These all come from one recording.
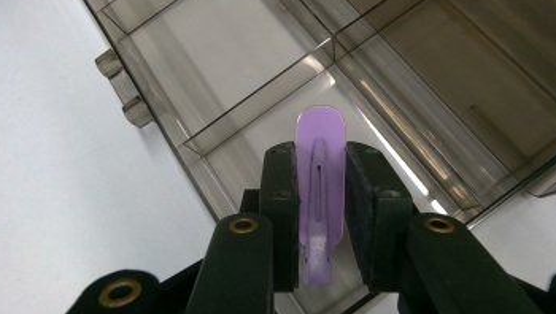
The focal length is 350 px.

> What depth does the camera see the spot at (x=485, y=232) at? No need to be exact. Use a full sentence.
The spot at (x=485, y=232) lies at roughly 11 cm from the camera.
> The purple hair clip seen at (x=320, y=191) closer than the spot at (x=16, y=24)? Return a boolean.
true
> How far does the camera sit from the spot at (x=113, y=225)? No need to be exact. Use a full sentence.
Seen from the camera, the spot at (x=113, y=225) lies at a depth of 14 cm.
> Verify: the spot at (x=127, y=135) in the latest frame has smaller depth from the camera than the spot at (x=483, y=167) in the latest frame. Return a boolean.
false
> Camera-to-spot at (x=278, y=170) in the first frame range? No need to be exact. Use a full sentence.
The depth of the spot at (x=278, y=170) in the first frame is 9 cm.
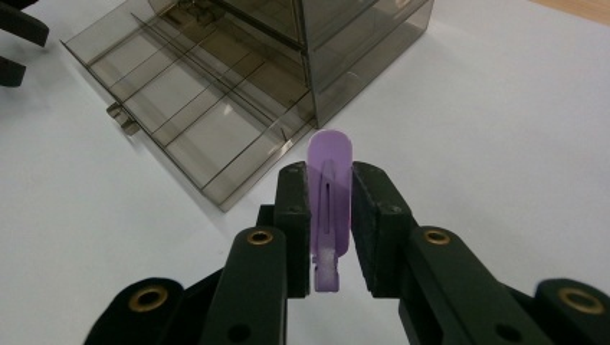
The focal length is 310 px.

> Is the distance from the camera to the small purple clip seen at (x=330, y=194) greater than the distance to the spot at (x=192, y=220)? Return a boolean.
false
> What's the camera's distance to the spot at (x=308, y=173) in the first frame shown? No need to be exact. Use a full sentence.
The spot at (x=308, y=173) in the first frame shown is at a depth of 9 cm.
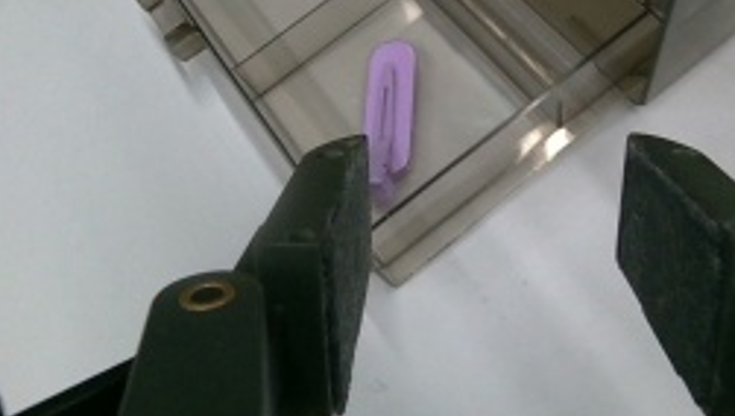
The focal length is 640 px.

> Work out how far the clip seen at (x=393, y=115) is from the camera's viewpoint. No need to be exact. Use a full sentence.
The camera is separated from the clip seen at (x=393, y=115) by 19 cm.
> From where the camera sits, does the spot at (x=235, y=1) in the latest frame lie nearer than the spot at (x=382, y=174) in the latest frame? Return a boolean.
false
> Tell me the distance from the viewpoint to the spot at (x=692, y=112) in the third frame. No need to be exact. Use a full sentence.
The spot at (x=692, y=112) in the third frame appears at a camera distance of 17 cm.
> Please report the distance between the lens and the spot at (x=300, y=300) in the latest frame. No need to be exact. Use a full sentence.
Measured from the camera, the spot at (x=300, y=300) in the latest frame is 7 cm away.
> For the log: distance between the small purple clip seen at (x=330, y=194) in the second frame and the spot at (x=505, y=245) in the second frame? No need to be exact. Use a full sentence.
The actual distance between the small purple clip seen at (x=330, y=194) in the second frame and the spot at (x=505, y=245) in the second frame is close to 14 cm.
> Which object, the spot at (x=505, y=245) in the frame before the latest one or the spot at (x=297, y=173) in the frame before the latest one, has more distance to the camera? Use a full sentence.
Comparing the spot at (x=505, y=245) in the frame before the latest one with the spot at (x=297, y=173) in the frame before the latest one, the object at greater depth is the spot at (x=505, y=245) in the frame before the latest one.
